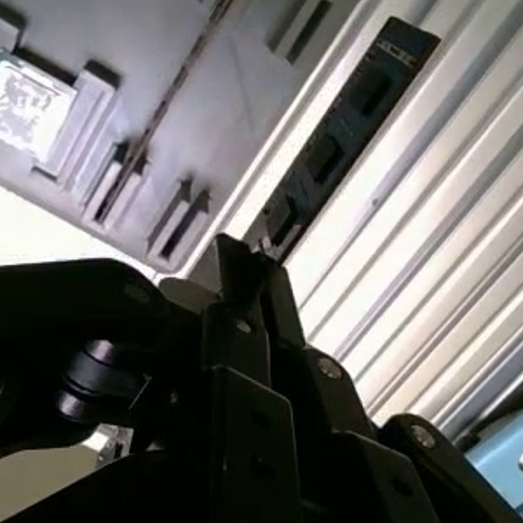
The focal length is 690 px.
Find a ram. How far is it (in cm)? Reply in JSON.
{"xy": [351, 119], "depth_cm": 13.5}
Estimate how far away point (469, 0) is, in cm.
30.3
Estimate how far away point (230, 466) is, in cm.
7.9
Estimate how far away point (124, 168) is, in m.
0.319
